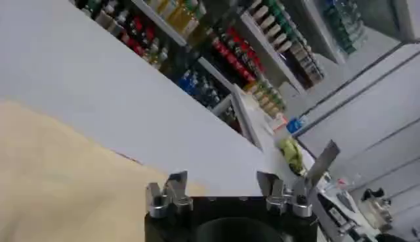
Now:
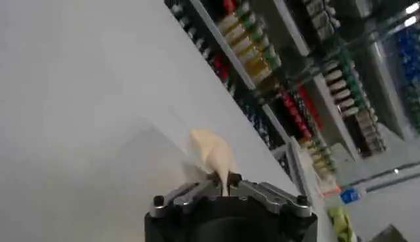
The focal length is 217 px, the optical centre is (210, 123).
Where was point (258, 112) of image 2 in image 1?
[198, 69]
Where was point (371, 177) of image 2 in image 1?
[316, 104]
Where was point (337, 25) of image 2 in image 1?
out of view
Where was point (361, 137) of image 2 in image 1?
[301, 69]
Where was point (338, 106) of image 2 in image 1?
[273, 43]
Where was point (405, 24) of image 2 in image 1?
out of view
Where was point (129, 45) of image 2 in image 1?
out of view
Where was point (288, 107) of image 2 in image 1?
[225, 56]
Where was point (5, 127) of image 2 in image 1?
out of view
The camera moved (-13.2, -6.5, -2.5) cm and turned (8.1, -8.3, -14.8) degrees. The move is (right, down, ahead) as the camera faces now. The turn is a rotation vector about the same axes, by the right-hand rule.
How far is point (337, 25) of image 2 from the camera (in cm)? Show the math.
In image 1: out of view, so can't triangulate
Estimated depth ≈ 120.9 cm
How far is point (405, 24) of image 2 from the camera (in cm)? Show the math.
In image 1: out of view, so can't triangulate
Estimated depth ≈ 102.9 cm
